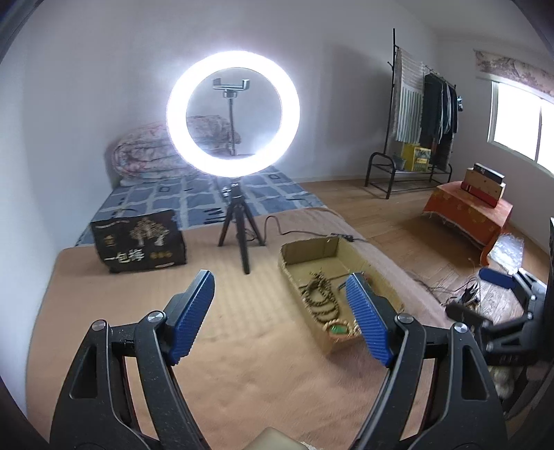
closer: the spot at 405,246 or the spot at 354,254 = the spot at 354,254
the spot at 387,64 z-depth = 169 centimeters
the spot at 139,159 depth from viewpoint = 94 centimeters
the spot at 345,141 vs the spot at 367,276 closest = the spot at 367,276
direct distance the spot at 139,159–the spot at 328,40 = 183 centimeters
depth to the spot at 328,40 = 139 centimeters
